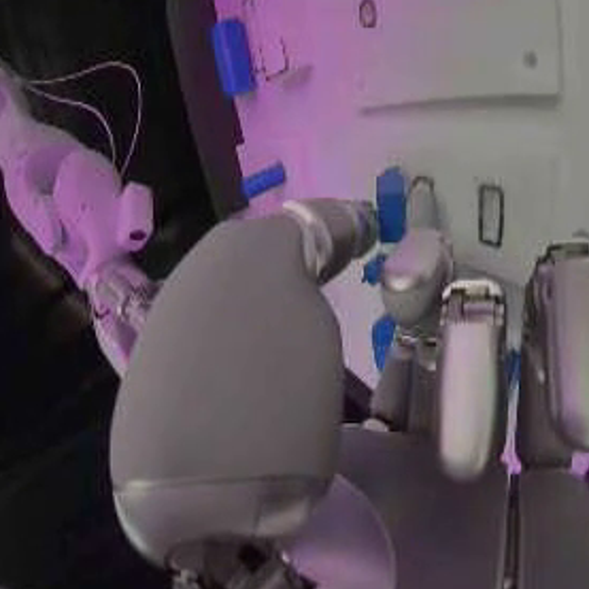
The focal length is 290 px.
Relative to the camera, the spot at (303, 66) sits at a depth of 17.0 centimeters.
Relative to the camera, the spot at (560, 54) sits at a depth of 5.5 centimeters.
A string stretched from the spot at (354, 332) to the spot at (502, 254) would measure 17.9 centimeters.
